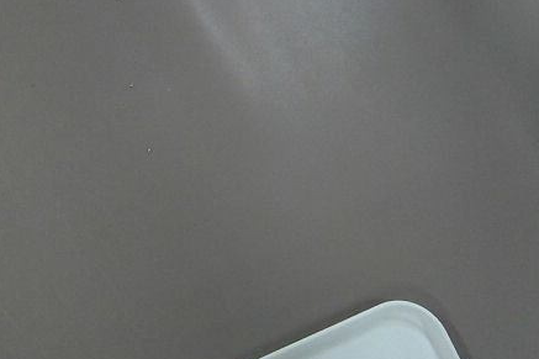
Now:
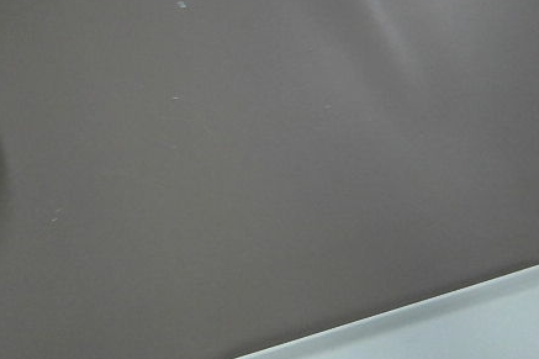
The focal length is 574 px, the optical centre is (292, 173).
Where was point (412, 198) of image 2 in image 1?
[241, 245]
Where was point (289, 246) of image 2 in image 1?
[102, 315]
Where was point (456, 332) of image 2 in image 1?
out of view
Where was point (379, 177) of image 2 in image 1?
[205, 225]
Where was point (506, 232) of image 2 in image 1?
[344, 273]
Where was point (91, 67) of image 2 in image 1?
out of view
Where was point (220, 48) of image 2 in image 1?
[27, 93]
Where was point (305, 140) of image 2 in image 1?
[122, 190]
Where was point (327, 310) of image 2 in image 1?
out of view
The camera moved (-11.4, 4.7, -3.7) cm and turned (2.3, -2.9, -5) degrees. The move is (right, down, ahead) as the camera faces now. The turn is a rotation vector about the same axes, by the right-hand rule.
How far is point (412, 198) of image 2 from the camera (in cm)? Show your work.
Same point in image 1: (241, 245)
Lens distortion: small
Without the rotation = (241, 245) rotated by (-2.3, 2.9, 5) degrees = (263, 265)
Shift in x = 263 − 412 = -149 px
Pixels from centre = 263 − 292 = -29 px
Depth = (focal length × move right − pixels from centre × move ahead) / shift = (574 × (-11.4) − (-29) × (-3.7)) / (-149) = (-6543.6 − 107.3) / (-149) = -6650.9 / (-149) = 44.6 cm
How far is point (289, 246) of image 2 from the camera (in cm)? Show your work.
Same point in image 1: (102, 315)
Lens distortion: small
Without the rotation = (102, 315) rotated by (-2.3, 2.9, 5) degrees = (119, 321)
Shift in x = 119 − 289 = -170 px
Pixels from centre = 119 − 292 = -173 px
Depth = (focal length × move right − pixels from centre × move ahead) / shift = (574 × (-11.4) − (-173) × (-3.7)) / (-170) = (-6543.6 − 640.1) / (-170) = -7183.7 / (-170) = 42.3 cm
